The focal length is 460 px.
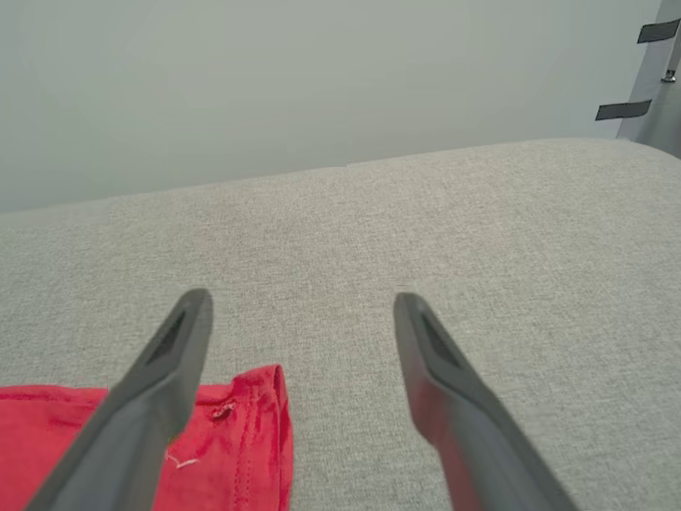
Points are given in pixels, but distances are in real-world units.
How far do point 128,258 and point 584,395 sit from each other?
27.6 cm

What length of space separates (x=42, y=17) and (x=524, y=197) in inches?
20.56

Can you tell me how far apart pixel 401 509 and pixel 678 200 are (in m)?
0.30

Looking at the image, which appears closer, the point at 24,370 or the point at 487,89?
the point at 24,370

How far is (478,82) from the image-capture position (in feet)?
1.90

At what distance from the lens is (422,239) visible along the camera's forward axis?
0.31m

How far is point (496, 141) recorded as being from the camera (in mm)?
636

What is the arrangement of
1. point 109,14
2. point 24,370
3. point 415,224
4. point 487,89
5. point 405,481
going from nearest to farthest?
point 405,481, point 24,370, point 415,224, point 109,14, point 487,89

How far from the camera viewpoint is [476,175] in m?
0.38

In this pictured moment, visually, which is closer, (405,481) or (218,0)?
(405,481)

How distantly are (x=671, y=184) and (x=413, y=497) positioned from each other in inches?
12.52

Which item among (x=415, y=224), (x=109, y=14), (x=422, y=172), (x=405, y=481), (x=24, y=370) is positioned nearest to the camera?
(x=405, y=481)

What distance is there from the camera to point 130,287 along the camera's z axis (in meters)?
0.28

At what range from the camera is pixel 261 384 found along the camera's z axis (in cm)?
19.9

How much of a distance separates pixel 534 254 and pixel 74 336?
0.28 m

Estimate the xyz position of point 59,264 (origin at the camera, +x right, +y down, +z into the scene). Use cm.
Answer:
(-19.8, 0.6, 30.1)

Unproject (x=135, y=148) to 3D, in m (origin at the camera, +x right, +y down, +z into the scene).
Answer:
(-0.271, -0.142, 0.579)

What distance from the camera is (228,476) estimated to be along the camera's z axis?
0.18 metres

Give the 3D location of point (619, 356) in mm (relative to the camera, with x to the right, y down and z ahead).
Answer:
(132, 48, 231)

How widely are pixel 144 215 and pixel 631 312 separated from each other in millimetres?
331

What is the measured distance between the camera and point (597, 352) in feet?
0.77

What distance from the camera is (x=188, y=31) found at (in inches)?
19.57
